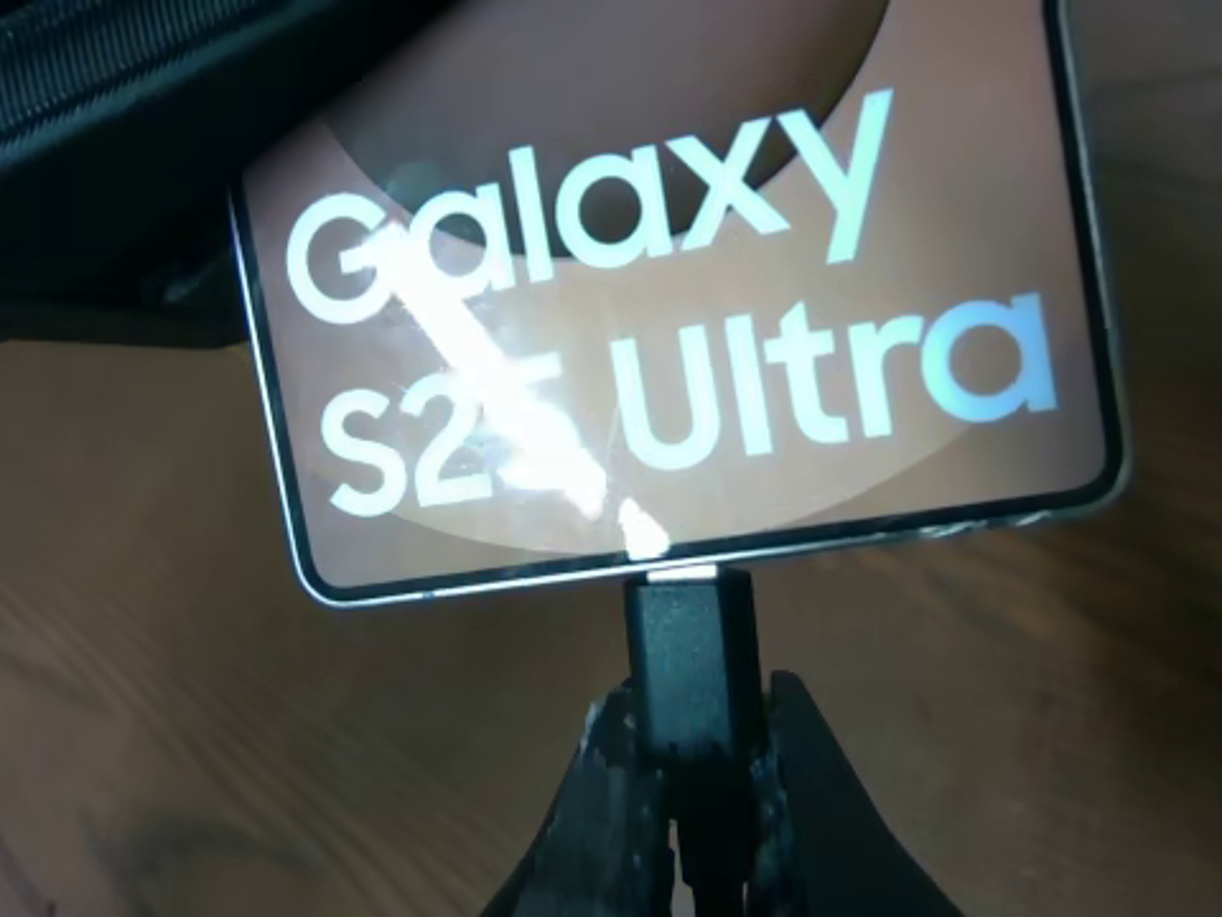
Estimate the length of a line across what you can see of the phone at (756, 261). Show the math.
Real size ≈ 7.5 cm
Endpoints: (250, 324), (1092, 220)
Size in the image = √((1092 - 250)² + (324 - 220)²) = 848 px
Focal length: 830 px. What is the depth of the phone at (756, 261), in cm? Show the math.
Distance = focal length × real size / size in the image = 830 × 7.5 / 848 = 7.3 cm
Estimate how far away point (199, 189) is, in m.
0.075
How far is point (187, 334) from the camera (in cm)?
10.1
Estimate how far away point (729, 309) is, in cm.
7.2
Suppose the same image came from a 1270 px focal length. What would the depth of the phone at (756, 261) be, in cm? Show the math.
Distance = focal length × real size / size in the image = 1270 × 7.5 / 848 = 11.2 cm
